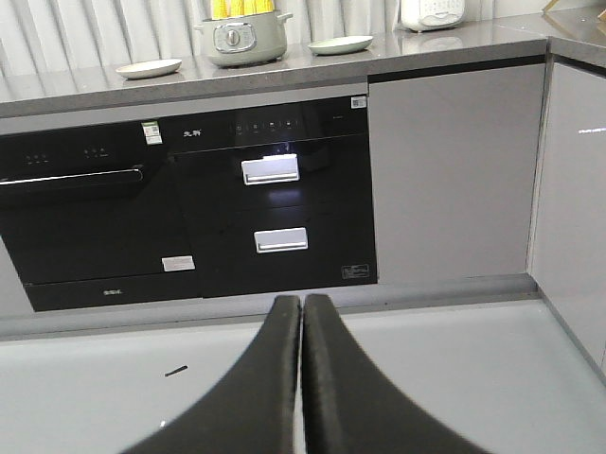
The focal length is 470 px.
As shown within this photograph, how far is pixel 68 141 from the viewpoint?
1365 mm

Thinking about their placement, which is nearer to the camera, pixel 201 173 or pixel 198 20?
pixel 201 173

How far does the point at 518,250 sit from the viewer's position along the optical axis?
146.8cm

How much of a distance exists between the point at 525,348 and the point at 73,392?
1318 mm

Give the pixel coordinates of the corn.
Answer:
(240, 8)

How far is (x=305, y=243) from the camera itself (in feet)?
4.872

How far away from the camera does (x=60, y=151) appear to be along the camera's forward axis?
1.376 meters

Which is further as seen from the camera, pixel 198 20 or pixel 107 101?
pixel 198 20

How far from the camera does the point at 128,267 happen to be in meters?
1.536

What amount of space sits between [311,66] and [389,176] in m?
0.385

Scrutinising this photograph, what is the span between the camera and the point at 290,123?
131.1 cm

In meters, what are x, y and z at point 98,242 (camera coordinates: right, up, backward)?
(-0.649, -0.094, -1.493)

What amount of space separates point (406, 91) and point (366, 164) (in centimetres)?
23.0

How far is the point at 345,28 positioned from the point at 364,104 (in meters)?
0.648

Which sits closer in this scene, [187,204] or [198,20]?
[187,204]

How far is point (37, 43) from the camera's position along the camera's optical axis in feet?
6.027

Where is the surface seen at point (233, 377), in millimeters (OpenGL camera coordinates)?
(-12, -28, -81)

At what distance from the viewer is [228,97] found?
128.0 cm
